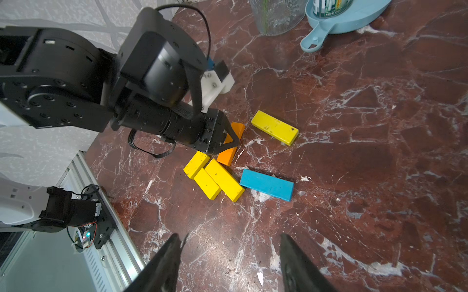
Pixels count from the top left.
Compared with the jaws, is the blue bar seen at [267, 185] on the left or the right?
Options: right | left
right
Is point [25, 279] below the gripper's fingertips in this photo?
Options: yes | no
yes
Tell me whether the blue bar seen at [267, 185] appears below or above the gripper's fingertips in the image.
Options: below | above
above
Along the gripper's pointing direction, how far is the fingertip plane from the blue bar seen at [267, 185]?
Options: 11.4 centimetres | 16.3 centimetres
16.3 centimetres
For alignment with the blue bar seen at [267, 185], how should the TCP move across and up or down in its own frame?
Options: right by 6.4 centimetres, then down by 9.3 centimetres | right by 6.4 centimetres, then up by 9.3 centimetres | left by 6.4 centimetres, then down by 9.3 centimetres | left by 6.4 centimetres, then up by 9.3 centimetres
right by 6.4 centimetres, then down by 9.3 centimetres
